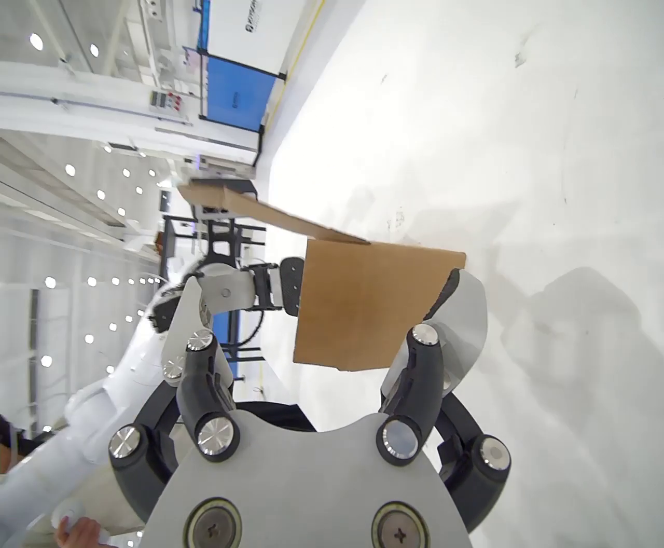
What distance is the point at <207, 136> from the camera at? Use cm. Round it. 311
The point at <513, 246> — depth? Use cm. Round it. 14
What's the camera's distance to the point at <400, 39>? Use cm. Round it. 24
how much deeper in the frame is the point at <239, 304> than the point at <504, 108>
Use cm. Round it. 11
